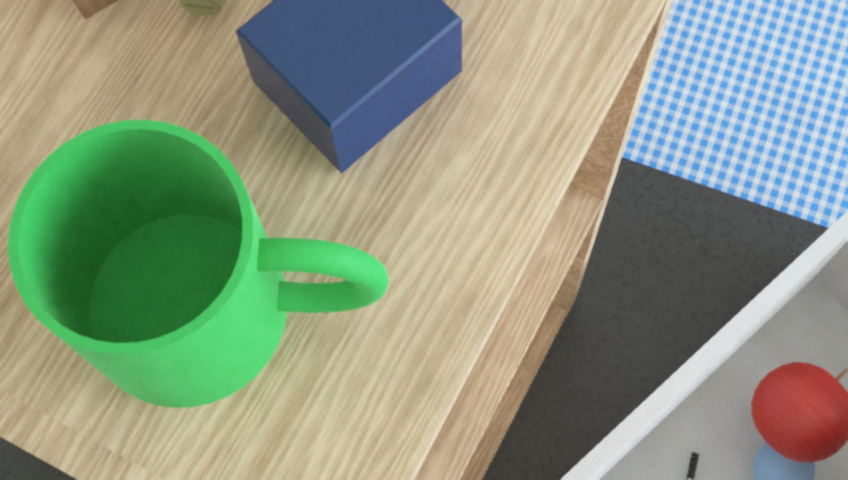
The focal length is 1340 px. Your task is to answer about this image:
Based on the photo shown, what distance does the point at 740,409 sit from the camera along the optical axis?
36.26 inches

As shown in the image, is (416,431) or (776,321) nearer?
(416,431)

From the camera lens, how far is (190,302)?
45.2 centimetres

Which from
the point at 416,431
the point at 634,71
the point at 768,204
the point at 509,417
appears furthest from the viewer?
the point at 768,204

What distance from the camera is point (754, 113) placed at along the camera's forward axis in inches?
68.23

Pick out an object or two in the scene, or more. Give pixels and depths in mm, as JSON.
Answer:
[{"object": "block", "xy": [351, 66], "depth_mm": 435}]

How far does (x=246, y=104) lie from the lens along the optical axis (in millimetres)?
478

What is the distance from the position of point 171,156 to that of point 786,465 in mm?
583

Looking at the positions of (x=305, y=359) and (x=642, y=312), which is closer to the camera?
(x=305, y=359)

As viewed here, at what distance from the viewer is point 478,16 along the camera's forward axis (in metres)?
0.487

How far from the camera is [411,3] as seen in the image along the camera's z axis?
44.1 cm

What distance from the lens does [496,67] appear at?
0.481m

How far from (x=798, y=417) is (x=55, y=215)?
557 millimetres

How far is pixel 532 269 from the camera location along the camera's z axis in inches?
27.59

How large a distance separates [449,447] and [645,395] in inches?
11.47

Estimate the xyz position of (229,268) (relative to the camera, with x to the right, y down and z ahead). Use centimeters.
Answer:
(-6.6, 1.0, 45.6)

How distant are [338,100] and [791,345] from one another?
1.932 feet

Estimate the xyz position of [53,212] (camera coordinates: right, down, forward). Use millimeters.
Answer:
(-111, -8, 403)
